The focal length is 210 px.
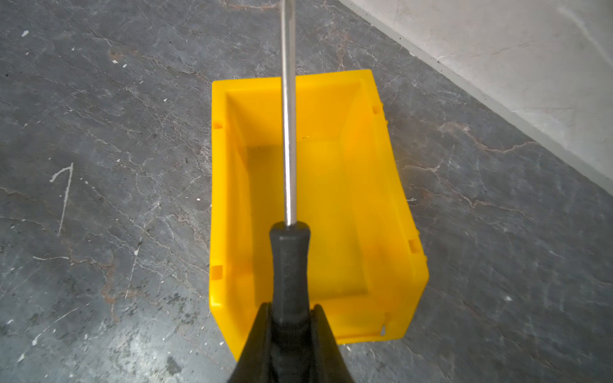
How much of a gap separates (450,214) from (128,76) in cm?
37.5

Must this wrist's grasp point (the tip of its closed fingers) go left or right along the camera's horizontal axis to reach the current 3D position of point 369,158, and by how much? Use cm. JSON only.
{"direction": "right", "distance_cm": 5.2}

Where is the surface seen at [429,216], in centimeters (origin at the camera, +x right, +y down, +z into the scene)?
(12.8, 2.5, 20.7)

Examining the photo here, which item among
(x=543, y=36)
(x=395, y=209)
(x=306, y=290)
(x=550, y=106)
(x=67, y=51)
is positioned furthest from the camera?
(x=67, y=51)

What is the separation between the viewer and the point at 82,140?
224mm

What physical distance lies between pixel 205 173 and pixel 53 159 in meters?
0.157

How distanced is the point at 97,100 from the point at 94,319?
21.1 centimetres

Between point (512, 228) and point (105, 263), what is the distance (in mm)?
380

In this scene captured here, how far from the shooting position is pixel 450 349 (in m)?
0.176

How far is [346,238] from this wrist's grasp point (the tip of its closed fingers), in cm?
11.3

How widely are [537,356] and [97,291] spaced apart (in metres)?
0.372

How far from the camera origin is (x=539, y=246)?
0.202 meters

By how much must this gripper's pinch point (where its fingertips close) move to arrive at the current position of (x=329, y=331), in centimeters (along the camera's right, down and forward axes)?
(1.1, -1.0, -2.8)

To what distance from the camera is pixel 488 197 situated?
0.215 metres

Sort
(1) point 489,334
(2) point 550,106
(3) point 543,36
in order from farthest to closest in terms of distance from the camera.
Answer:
(2) point 550,106, (3) point 543,36, (1) point 489,334

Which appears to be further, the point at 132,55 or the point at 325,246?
the point at 132,55

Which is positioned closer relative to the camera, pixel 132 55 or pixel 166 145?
pixel 166 145

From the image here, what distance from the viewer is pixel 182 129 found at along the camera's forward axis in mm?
229

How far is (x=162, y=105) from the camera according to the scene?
0.779 feet

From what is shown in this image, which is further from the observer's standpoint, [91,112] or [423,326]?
[91,112]

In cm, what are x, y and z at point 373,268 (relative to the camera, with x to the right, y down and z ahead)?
(6.1, 6.0, 17.2)

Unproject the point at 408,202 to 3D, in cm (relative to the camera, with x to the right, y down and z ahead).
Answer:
(11.0, 1.2, 21.1)

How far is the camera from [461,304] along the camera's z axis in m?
0.186

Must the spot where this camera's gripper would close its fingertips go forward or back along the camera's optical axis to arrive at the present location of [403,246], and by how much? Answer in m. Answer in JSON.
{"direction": "forward", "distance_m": 0.026}

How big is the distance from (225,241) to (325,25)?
283mm

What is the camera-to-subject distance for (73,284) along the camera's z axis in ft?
0.609

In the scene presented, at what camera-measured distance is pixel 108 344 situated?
174mm
